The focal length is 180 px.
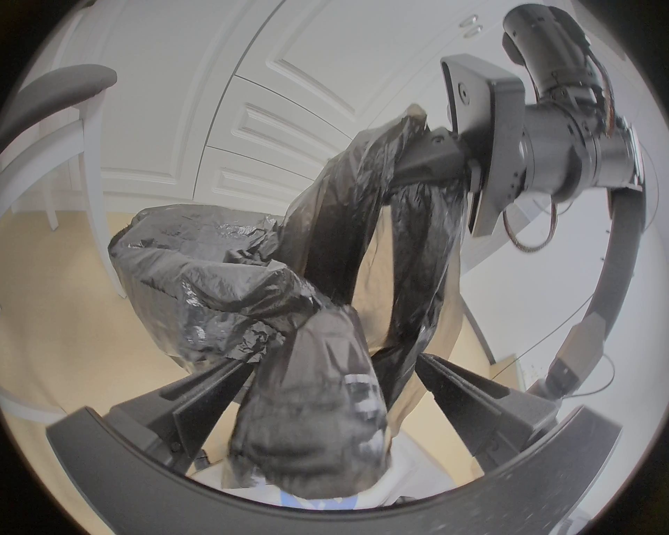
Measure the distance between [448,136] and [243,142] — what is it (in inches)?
19.59

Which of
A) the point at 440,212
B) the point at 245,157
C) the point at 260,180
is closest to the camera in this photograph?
the point at 440,212

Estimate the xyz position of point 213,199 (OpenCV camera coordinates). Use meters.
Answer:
(-0.375, -0.215, 0.476)

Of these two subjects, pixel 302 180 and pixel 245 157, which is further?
pixel 302 180

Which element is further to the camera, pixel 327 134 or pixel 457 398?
pixel 327 134

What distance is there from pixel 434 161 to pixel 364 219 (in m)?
0.047

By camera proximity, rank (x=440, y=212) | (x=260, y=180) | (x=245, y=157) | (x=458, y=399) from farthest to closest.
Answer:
1. (x=260, y=180)
2. (x=245, y=157)
3. (x=440, y=212)
4. (x=458, y=399)

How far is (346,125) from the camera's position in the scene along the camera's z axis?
17.65 inches

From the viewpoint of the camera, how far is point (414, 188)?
3.50 inches

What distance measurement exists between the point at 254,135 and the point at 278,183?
17.7cm

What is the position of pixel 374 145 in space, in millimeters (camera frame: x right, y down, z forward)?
(21, -64, 82)

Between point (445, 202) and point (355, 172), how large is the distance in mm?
50

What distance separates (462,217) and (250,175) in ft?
1.845

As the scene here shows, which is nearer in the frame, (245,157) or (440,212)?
(440,212)

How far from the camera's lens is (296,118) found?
0.382 m

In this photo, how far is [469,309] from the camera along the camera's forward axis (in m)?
1.701

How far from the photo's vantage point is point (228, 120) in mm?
312

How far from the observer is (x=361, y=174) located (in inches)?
3.28

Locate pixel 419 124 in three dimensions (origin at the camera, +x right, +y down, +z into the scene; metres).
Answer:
(0.047, -0.079, 0.076)

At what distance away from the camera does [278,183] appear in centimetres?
54.0

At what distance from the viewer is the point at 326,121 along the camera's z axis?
1.369 ft

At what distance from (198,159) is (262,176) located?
0.637 ft

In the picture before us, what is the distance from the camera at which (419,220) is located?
0.093m
